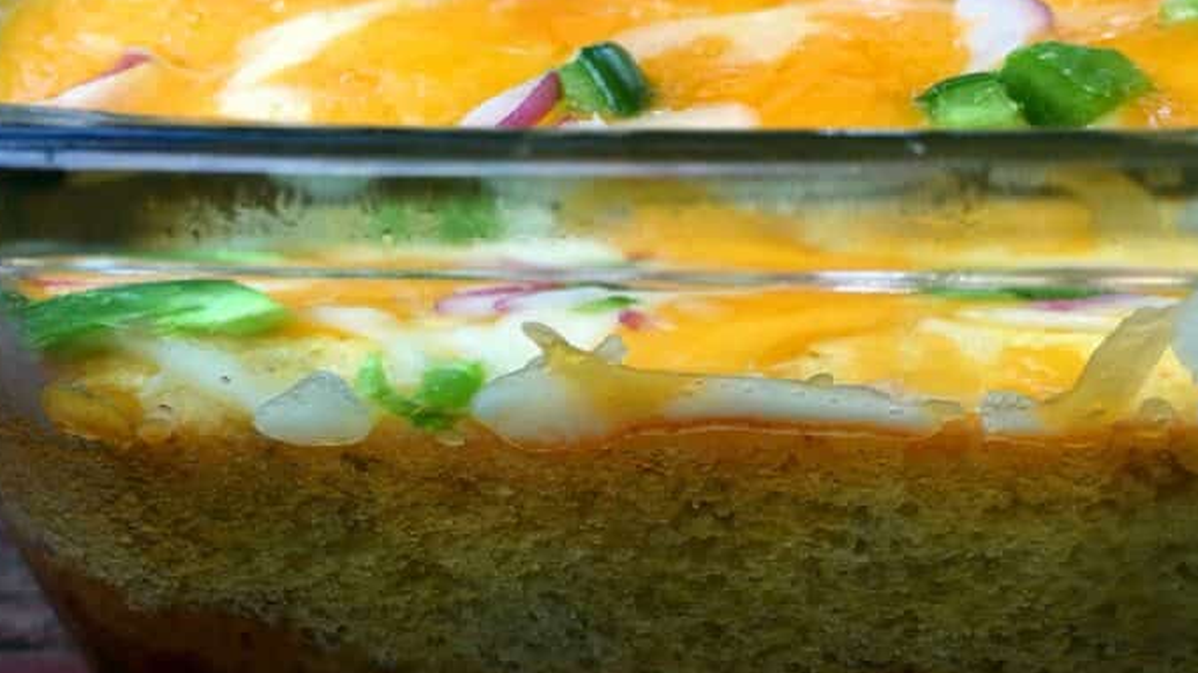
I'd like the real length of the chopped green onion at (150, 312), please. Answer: 0.7 inches
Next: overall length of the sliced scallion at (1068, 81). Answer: 0.4 inches
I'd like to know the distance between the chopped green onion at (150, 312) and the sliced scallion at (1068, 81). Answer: 2.8 inches
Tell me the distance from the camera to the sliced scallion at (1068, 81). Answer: 8.8 inches
